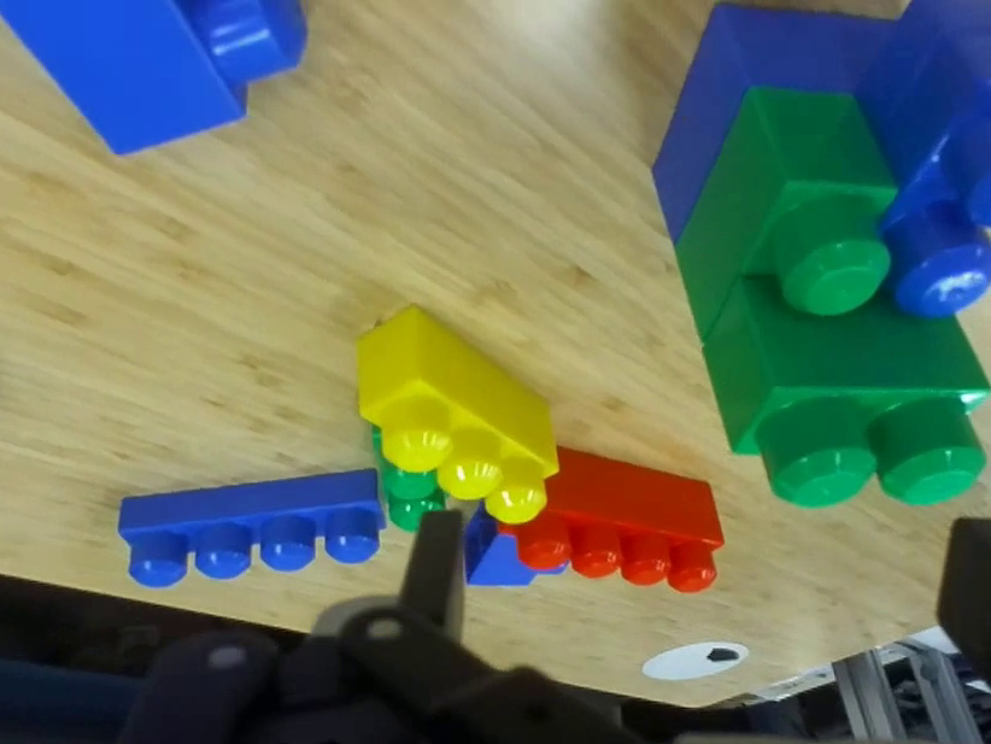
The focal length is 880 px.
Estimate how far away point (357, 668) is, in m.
0.110
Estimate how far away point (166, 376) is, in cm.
36.8
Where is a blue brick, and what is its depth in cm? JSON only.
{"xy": [153, 62], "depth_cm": 21.5}
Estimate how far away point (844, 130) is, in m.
0.233
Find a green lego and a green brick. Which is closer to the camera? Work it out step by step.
Green lego: at (850, 390), depth ≈ 22.7 cm
Green brick: at (410, 492), depth ≈ 39.8 cm
Compare the depths: 22.7 < 39.8
Closer: green lego
